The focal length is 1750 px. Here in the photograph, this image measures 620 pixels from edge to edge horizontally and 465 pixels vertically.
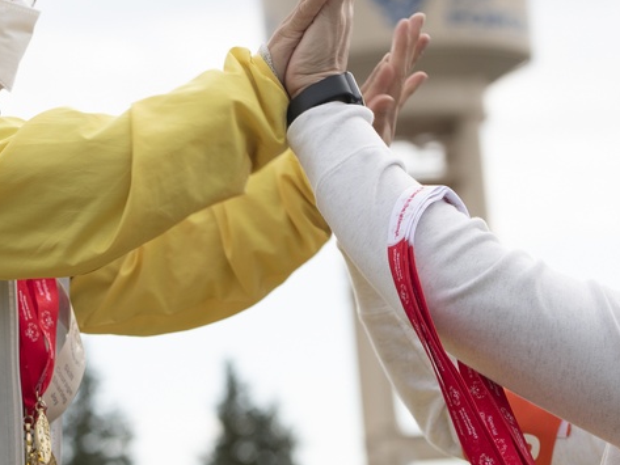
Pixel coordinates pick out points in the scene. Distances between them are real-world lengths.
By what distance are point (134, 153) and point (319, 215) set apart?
991mm

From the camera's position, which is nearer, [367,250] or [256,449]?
[367,250]

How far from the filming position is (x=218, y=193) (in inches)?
130

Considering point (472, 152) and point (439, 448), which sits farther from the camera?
point (472, 152)

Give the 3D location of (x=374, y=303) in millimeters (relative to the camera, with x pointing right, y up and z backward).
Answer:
(145, -159, -3938)

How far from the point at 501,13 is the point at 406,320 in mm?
37051

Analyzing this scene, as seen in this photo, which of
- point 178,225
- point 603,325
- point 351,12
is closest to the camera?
point 603,325

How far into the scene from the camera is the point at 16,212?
3228 mm

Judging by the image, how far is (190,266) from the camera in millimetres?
4185

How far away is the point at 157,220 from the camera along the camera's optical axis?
3.24m

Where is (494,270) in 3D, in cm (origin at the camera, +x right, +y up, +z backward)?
(31, -6, -293)

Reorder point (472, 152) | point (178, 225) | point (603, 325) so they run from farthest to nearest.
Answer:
point (472, 152), point (178, 225), point (603, 325)

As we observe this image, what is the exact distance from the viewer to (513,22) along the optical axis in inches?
1564

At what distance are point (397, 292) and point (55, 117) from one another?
0.79m

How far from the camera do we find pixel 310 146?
3296mm

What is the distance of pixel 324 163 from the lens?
3.22 m

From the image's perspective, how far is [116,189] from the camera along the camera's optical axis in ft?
10.6

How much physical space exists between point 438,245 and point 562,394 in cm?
33

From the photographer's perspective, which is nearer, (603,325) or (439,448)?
(603,325)

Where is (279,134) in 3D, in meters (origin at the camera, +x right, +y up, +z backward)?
(-0.06, 0.19, -3.39)

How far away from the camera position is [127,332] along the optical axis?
4.30 metres

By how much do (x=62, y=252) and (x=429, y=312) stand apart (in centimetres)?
72

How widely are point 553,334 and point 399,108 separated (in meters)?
1.23
